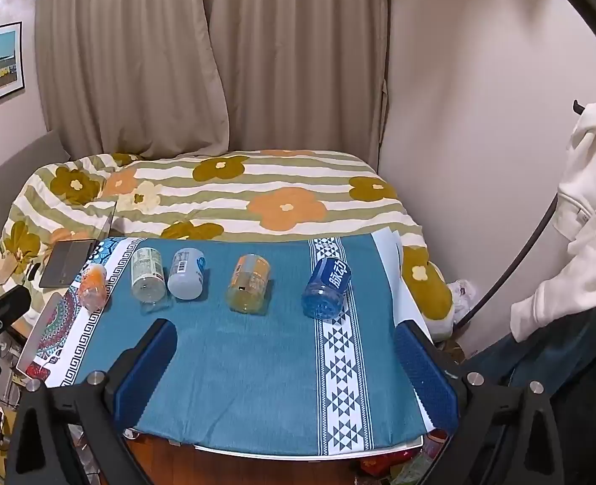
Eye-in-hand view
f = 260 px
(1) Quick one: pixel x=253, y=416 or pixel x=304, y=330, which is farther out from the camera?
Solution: Pixel x=304, y=330, by depth.
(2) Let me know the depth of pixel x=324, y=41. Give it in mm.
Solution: Roughly 1110 mm from the viewpoint.
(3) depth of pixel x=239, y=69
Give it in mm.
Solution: It's about 1188 mm away.
